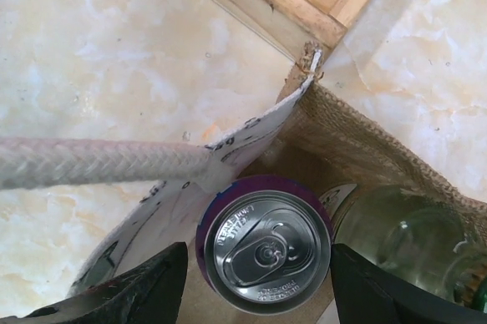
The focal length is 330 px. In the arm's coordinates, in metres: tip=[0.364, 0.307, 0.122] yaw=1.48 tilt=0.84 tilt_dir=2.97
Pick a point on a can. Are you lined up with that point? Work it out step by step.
Can: at (262, 245)
Where the gripper would land if lowered vertically: (258, 245)
Offset right in the image ≈ 0.001 m
Offset up in the image ≈ 0.003 m
Image right, in the arm's axes = (cos(yaw), sin(yaw)) = (cos(1.48), sin(1.48)) = (0.091, 0.996)
Image up, in the arm's axes = (-sin(yaw), cos(yaw)) = (-0.996, 0.091)
Move = offset right × image right + offset up × image up = 0.001 × (0.091, 0.996) + 0.003 × (-0.996, 0.091) = (-0.003, 0.001) m
Target = tip + move = (0.364, 0.307) + (-0.003, 0.001) = (0.361, 0.308) m
Length of the move = √((-0.003)² + 0.001²) = 0.003 m
Lined up (within 0.02 m)? 0.003 < 0.02, so yes
